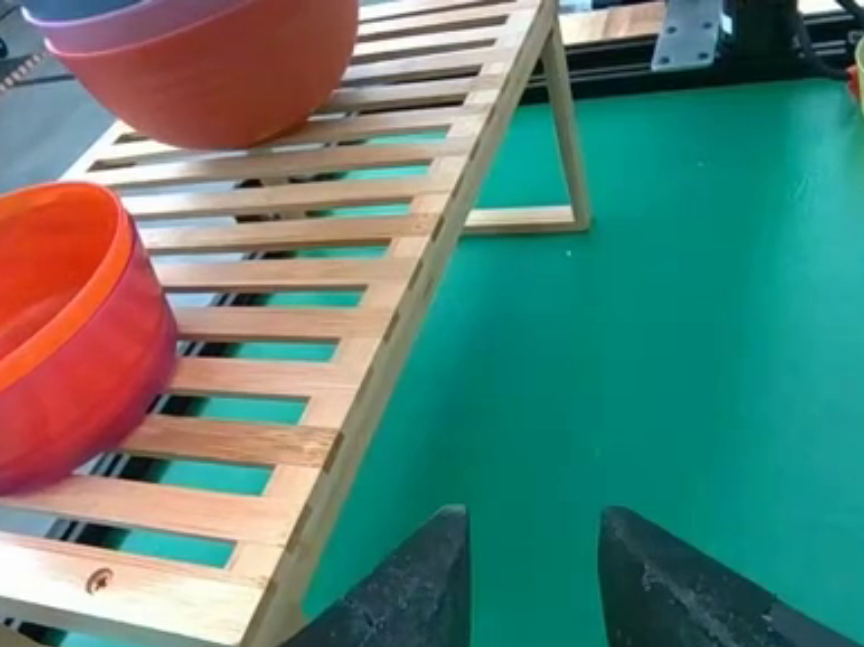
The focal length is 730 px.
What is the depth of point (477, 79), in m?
0.355
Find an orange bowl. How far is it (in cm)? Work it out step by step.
Location: (218, 86)
Edge pixels: (103, 104), (353, 50)
Apparent size = √((353 − 103)² + (104 − 50)²) = 256 px
True size ≈ 11.3 cm
Depth = focal length × true size ÷ apparent size = 730 × 11.3 ÷ 256 = 32.2 cm
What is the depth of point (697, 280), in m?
0.470
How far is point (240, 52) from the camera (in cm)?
29.8
